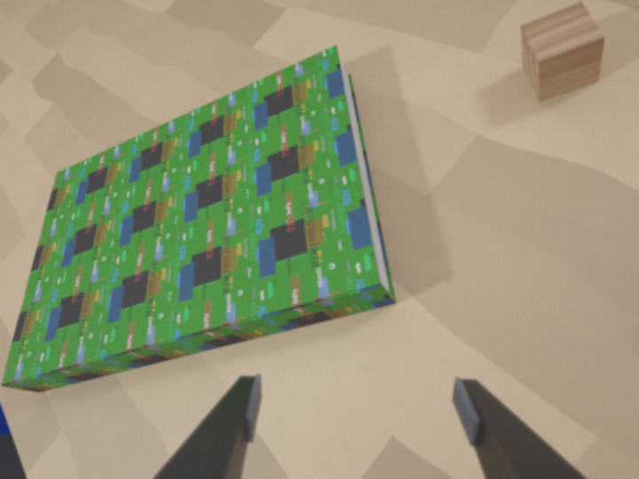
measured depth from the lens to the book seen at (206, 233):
254 mm
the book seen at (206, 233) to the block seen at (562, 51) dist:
203 mm
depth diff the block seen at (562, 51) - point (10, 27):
-442 mm
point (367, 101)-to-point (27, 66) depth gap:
270 mm
